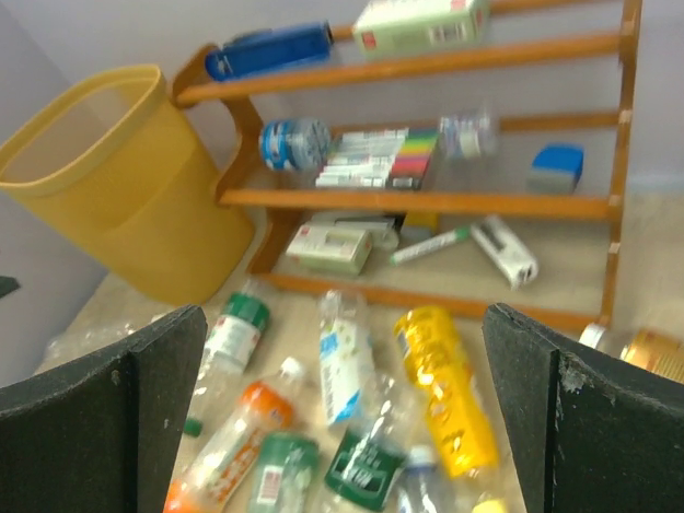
Input: Based on this photo, what's the distance between point (42,195) and point (340,136), in cm?
Output: It's about 37.1 centimeters.
Input: Estimate depth: point (16,116). In cm, please.
Output: The depth is 80.4 centimeters.
Input: Which one is less deep in the scene, point (593,55) or point (634,202)?
Output: The nearer one is point (593,55).
Input: I need the actual distance from point (634,202) to point (16,116), not the on-screen one. In cm, please.
Output: About 96.2 centimeters apart.
Input: Estimate the camera's range to point (42,195). In cm, please.
Output: I'd say 56.8 centimeters.
Input: I'd like the distance from the camera to point (293,398). In cm, please.
Output: 59.2 centimeters.
Input: Along the viewing direction, how far away is point (241,166), in cm?
Output: Point (241,166) sits about 66.7 centimeters away.
